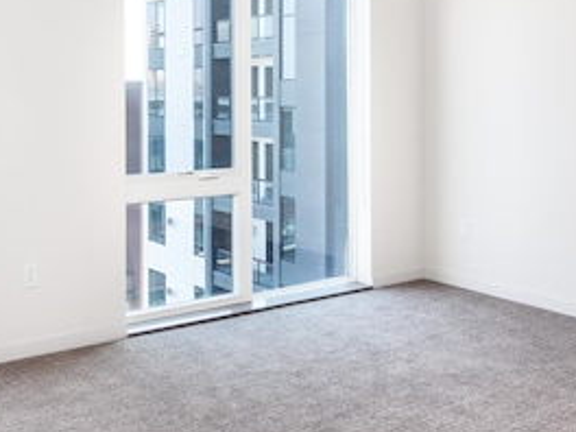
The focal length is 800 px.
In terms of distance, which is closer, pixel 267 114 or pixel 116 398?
pixel 116 398

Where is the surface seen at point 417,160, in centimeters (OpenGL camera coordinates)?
(92, 40, -567)

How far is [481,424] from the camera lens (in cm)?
331

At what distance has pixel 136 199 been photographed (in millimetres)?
4527

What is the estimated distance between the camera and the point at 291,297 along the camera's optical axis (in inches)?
204

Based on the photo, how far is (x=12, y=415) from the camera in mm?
3383

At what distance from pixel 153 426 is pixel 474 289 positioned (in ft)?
9.09

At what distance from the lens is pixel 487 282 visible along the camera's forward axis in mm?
5325

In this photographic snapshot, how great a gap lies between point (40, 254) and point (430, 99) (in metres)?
2.86

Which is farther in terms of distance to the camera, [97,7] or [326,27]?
[326,27]

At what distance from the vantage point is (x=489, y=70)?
5126 mm

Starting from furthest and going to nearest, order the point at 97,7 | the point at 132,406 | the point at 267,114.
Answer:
the point at 267,114
the point at 97,7
the point at 132,406

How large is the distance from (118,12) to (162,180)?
992mm

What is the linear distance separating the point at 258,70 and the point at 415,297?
5.77 feet

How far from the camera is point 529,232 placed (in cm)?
503

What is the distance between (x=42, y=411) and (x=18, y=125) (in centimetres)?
139

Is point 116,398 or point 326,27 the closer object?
point 116,398

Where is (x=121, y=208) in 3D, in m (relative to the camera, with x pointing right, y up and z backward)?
(-0.91, 0.05, -4.38)

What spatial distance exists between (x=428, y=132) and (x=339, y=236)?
96cm

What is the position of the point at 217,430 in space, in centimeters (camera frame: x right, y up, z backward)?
(-28, -83, -325)

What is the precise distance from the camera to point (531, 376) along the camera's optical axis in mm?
3838

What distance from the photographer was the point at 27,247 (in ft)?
13.3

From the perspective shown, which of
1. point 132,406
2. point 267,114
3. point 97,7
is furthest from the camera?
point 267,114
